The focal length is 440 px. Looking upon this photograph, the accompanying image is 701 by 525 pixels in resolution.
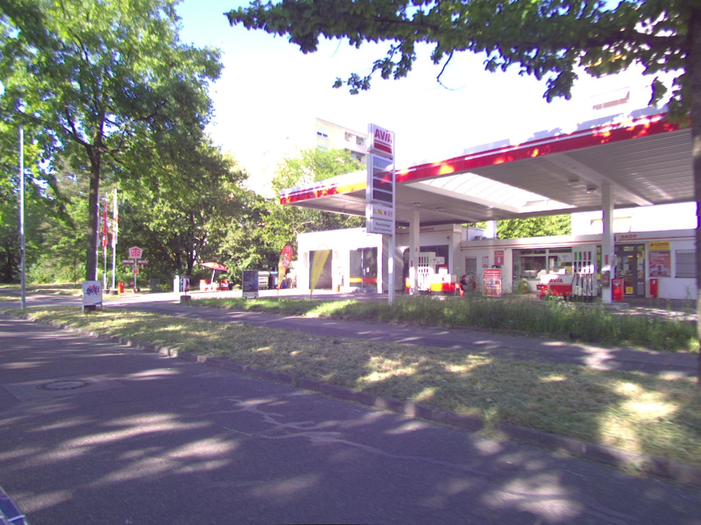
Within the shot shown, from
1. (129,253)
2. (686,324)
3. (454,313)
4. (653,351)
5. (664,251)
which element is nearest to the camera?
(653,351)

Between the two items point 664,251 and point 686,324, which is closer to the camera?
point 686,324

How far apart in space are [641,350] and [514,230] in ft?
78.5

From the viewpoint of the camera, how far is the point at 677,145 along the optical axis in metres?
13.2

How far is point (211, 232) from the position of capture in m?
41.0

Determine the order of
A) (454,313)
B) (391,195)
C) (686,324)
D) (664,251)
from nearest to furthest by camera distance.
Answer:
(686,324) → (454,313) → (391,195) → (664,251)

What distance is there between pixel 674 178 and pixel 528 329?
11617 millimetres

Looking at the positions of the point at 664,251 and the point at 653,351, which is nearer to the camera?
the point at 653,351

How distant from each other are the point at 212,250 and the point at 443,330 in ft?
91.4

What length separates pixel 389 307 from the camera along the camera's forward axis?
45.4 ft

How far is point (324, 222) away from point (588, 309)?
33794 mm

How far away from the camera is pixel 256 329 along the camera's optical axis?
35.5ft

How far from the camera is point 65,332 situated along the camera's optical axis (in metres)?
11.5

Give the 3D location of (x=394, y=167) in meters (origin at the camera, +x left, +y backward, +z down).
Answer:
(-1.51, -15.09, -3.16)

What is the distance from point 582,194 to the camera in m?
21.2

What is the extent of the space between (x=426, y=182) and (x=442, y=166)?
3806 mm

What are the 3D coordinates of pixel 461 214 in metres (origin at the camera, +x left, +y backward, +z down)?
(-6.60, -26.54, -2.81)

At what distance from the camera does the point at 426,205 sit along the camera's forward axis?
2372 centimetres

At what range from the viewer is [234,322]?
11.7 m

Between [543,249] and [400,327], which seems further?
[543,249]

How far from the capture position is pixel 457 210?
25.4m

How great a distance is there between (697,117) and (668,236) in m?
19.7

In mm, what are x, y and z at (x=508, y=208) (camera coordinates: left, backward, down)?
(-8833, -24945, -2981)
